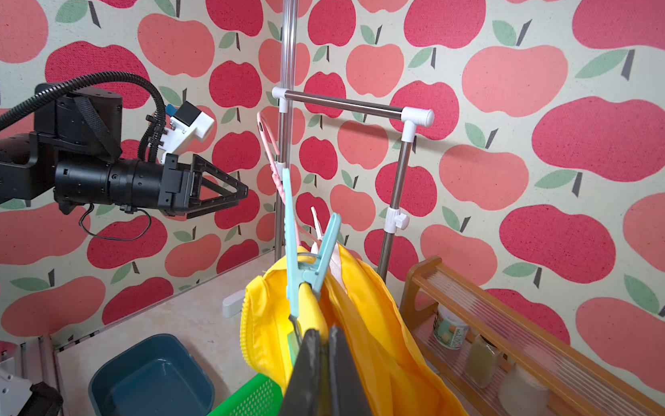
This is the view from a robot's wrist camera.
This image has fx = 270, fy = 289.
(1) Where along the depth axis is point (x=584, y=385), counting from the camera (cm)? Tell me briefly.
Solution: 41.5 cm or so.
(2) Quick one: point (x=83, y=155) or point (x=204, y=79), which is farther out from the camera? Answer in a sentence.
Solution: Point (x=204, y=79) is further.
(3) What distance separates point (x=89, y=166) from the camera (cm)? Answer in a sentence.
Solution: It's about 28.0 cm away.
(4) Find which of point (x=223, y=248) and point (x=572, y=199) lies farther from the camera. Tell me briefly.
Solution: Point (x=223, y=248), I'd say.
